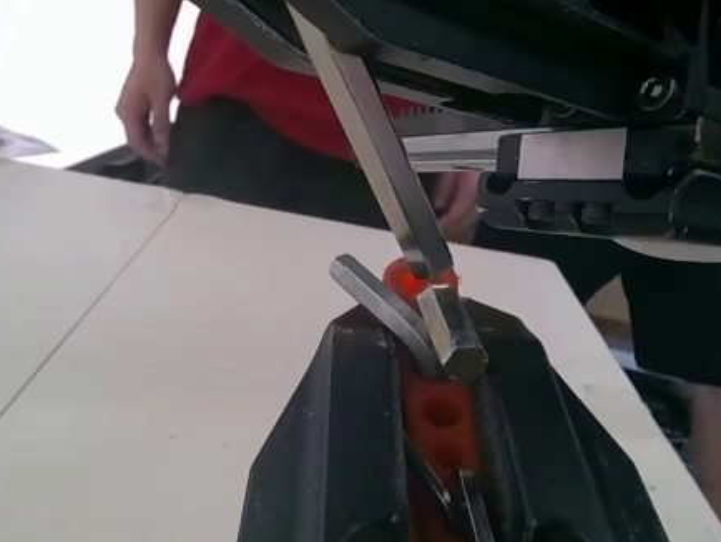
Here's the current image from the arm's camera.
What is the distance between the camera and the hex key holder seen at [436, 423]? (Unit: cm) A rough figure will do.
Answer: It's about 8 cm away.
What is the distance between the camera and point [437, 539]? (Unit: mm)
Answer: Around 69 mm.
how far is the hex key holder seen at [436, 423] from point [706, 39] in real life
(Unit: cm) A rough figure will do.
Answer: Around 7 cm, point to point.
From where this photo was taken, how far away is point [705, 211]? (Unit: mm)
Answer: The camera is 94 mm from point [705, 211].
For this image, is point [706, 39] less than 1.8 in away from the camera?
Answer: no
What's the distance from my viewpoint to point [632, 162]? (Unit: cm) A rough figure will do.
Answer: Roughly 9 cm.
